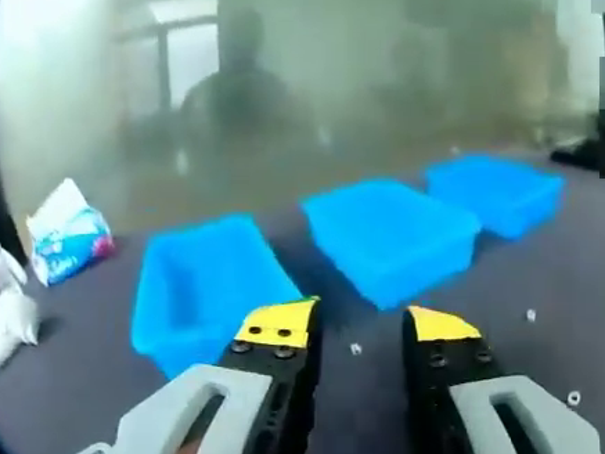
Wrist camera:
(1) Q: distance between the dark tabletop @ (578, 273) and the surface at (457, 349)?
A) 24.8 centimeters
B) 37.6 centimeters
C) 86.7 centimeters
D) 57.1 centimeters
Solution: A
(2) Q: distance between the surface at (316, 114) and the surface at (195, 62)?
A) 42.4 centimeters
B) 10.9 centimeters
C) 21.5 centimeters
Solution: C
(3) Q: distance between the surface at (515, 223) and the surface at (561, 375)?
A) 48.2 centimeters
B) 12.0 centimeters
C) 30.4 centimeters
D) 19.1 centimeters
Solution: D
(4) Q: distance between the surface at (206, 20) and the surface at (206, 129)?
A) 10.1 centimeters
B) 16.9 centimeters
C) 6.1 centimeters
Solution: B
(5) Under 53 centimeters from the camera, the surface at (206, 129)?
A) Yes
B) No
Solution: A
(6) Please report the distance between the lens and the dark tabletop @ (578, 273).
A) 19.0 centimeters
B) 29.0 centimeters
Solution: A
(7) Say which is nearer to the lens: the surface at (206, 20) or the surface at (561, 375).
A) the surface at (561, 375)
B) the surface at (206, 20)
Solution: A
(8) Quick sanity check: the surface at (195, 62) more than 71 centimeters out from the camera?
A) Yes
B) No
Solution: B
